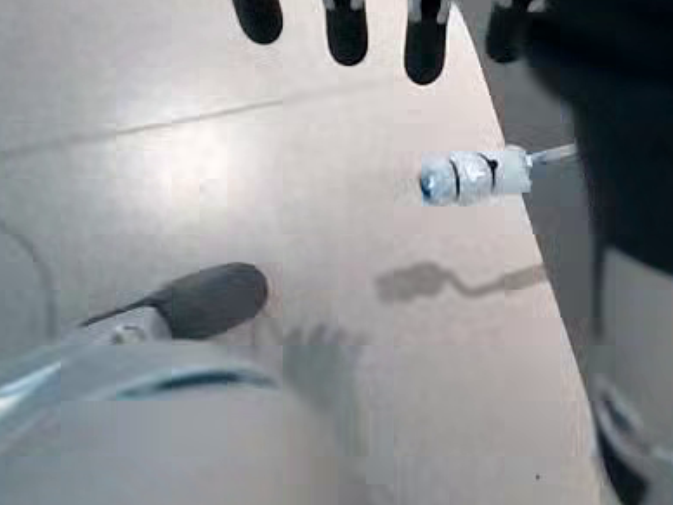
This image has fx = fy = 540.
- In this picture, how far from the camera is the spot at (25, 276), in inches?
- 23.6 inches.
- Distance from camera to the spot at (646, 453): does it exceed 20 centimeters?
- No.
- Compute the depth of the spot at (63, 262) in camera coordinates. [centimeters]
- 60.3 centimeters.
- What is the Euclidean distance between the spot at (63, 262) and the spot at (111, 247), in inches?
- 2.0 inches.
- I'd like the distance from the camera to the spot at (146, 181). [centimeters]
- 61.1 centimeters.
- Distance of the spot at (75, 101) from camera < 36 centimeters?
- No.
